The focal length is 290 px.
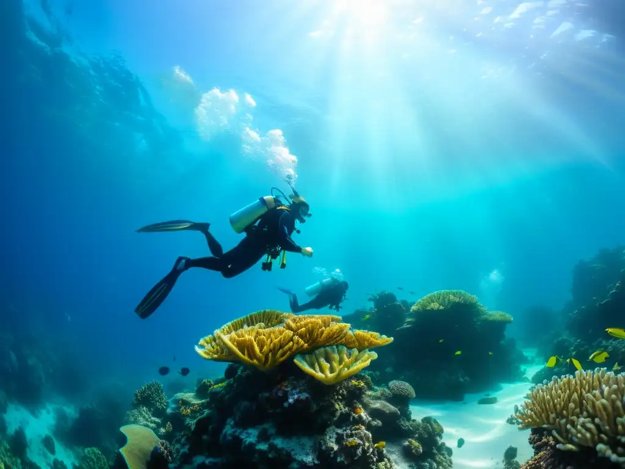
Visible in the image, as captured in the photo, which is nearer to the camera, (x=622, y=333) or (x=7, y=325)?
(x=622, y=333)

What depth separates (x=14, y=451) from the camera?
13.3 metres

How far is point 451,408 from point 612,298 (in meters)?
8.62

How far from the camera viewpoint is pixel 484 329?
10.2m

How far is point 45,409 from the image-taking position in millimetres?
20500

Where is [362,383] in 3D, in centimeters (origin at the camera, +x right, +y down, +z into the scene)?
(66, 197, 389)

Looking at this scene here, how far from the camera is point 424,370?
9250mm

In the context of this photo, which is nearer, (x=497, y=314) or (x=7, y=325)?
(x=497, y=314)

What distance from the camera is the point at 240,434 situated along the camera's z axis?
3.02m

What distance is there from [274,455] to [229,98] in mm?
32641

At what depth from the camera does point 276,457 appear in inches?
107

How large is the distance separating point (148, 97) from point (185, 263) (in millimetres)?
32449

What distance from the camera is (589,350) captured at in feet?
31.8

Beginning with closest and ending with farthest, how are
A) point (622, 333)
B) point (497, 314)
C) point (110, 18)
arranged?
point (622, 333)
point (497, 314)
point (110, 18)

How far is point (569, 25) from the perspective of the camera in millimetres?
19328

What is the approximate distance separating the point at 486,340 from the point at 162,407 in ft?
35.4

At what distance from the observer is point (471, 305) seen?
32.9ft

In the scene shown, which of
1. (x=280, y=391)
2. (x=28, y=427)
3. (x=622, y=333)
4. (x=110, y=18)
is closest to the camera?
(x=280, y=391)

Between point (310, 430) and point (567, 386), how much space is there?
2.96 m

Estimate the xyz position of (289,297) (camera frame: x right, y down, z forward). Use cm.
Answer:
(-115, 317, 1470)

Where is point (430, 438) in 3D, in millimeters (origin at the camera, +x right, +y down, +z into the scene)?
(2115, 3646, 5254)

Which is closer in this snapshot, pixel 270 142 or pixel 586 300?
pixel 586 300

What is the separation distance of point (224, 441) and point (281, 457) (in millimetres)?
735
